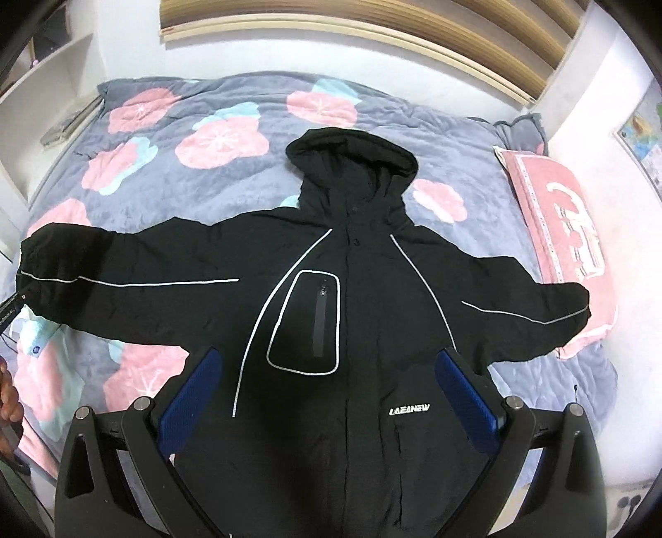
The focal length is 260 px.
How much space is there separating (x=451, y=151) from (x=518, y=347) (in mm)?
615

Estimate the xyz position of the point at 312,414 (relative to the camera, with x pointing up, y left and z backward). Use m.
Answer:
(-0.199, 0.023, -0.338)

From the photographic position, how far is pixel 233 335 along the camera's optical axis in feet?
1.21

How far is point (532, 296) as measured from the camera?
19.28 inches

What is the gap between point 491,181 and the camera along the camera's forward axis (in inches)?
26.59

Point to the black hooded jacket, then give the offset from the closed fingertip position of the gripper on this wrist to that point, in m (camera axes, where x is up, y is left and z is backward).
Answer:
(352, 290), offset (0.015, -0.039, -0.309)

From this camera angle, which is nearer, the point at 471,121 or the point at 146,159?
the point at 146,159

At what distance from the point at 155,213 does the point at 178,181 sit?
0.10 metres

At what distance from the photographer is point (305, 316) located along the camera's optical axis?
403 mm

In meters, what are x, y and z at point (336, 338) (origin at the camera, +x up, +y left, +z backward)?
(-0.095, -0.013, -0.397)

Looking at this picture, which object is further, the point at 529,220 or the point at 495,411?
the point at 529,220

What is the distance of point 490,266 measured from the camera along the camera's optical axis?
49.3 centimetres

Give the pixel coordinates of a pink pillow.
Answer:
[567,232]

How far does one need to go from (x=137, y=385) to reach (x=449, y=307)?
22.86 inches

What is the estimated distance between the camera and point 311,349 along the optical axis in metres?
0.38

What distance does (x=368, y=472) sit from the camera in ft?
1.00

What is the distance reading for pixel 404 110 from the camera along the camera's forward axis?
0.71 meters

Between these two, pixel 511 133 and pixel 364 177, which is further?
pixel 511 133

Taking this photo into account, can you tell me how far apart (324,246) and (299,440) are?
1.077 ft
